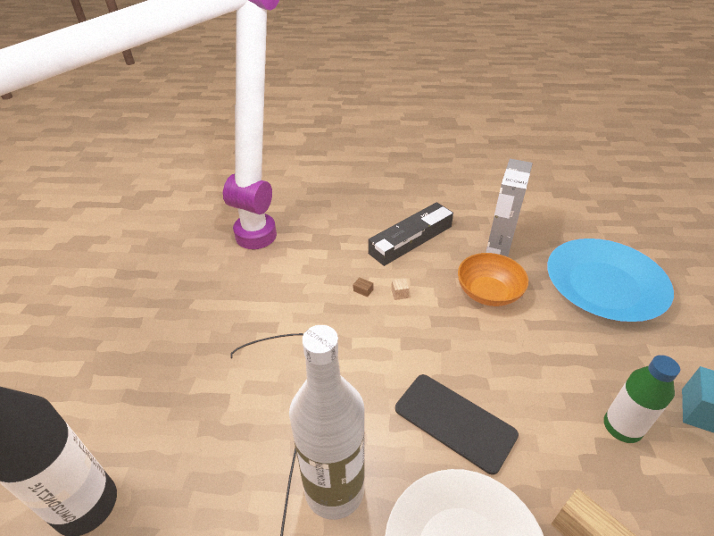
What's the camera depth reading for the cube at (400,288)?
84.6 cm
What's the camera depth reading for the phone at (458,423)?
68.1 cm
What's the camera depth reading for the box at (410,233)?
93.3 cm
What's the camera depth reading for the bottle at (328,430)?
46.6 cm
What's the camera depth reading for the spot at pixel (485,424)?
67.9 cm
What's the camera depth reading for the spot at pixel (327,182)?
112.7 cm
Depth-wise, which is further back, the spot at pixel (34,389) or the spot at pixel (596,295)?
the spot at pixel (596,295)
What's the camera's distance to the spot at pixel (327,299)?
86.3 cm
